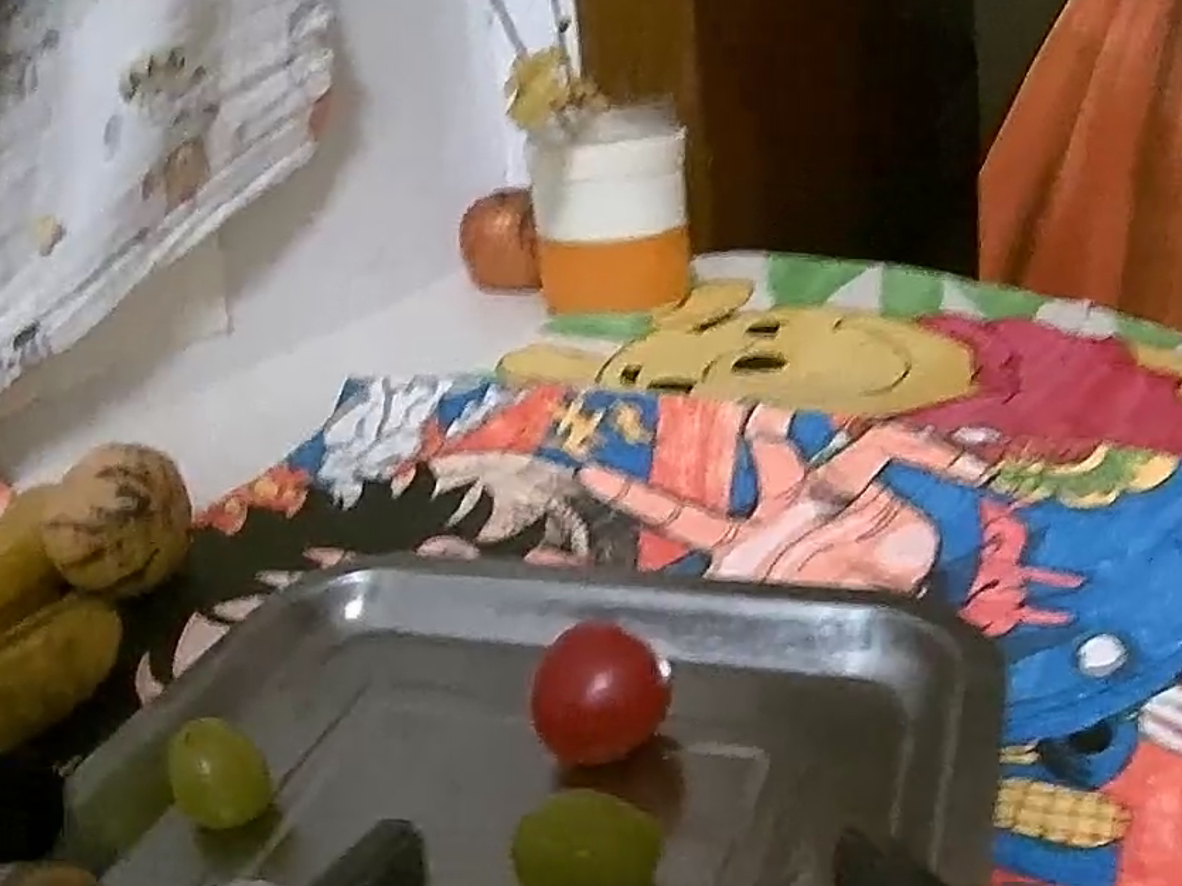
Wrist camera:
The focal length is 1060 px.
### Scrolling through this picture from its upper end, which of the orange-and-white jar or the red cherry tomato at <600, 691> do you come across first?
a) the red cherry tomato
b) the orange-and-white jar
b

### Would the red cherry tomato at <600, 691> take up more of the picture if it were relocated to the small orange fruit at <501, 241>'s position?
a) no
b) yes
a

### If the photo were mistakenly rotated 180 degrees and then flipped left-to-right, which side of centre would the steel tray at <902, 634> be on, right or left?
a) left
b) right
b

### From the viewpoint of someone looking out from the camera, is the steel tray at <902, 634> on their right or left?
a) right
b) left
a

